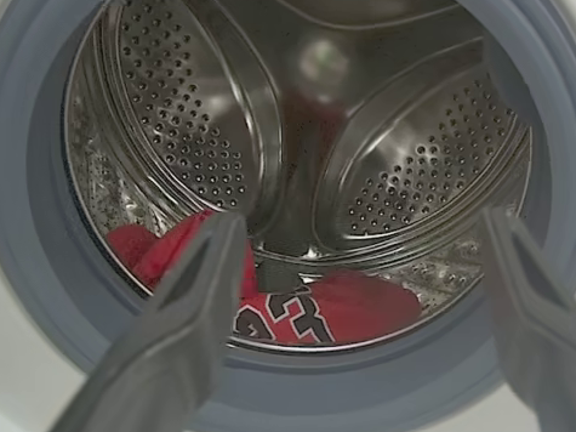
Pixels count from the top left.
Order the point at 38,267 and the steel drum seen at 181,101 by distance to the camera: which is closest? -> the point at 38,267
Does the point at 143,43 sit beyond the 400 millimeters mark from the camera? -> yes
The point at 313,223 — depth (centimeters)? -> 82.2 centimeters
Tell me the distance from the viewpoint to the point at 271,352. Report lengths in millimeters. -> 473 millimeters
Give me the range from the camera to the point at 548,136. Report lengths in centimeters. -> 29.3 centimeters
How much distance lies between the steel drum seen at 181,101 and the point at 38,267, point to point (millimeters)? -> 416 millimeters
